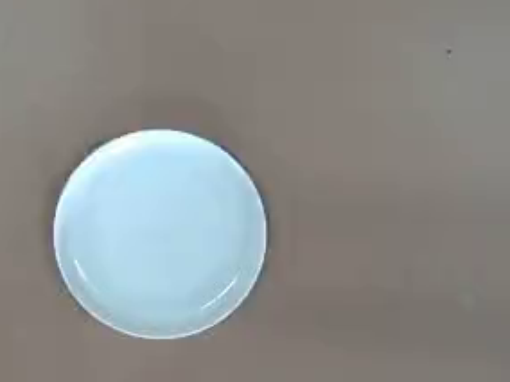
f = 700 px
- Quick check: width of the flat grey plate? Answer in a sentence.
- It measures about 0.189 m.
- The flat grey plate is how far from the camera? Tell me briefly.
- 0.618 m or so.
